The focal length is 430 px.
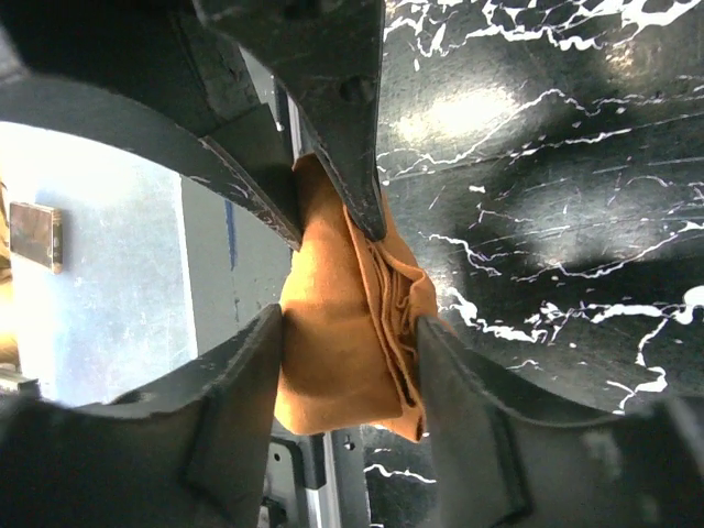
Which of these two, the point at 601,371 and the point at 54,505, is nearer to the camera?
the point at 54,505

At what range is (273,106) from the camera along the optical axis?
0.29m

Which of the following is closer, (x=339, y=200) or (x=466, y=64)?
(x=339, y=200)

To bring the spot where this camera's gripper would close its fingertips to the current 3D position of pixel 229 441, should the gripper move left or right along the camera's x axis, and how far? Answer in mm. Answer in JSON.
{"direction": "left", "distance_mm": 21}

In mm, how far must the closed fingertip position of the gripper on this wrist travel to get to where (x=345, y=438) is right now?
182

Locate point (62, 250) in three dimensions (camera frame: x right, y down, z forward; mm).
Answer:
(-354, -22, 513)

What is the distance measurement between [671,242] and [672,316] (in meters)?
0.03

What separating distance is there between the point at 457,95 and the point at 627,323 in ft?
0.45

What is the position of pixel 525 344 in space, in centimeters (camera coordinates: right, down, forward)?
(8.2, 3.7, 20.9)

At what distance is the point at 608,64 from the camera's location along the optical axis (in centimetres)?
18.1

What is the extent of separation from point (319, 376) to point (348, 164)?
0.226ft

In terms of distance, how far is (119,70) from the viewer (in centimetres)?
7.0

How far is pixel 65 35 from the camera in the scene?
6.1 cm

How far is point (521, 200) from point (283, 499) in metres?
0.26

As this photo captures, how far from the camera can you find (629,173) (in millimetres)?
179

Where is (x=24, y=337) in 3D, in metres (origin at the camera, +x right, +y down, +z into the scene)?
(-0.476, 0.098, 0.611)

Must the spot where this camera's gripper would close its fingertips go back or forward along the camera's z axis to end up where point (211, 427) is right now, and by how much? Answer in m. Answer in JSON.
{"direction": "back", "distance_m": 0.083}

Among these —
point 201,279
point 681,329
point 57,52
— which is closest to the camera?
point 57,52

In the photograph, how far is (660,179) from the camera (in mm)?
173

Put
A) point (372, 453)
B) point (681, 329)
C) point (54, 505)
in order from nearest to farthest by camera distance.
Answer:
point (54, 505), point (681, 329), point (372, 453)

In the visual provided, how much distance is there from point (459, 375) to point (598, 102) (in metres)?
0.16

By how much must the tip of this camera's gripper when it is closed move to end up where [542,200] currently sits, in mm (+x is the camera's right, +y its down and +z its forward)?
(89, -51, 51)

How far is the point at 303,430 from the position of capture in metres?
0.14

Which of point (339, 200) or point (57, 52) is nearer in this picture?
point (57, 52)

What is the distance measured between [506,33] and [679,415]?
0.713 ft

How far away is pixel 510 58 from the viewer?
0.20 meters

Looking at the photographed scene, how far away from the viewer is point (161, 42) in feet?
0.28
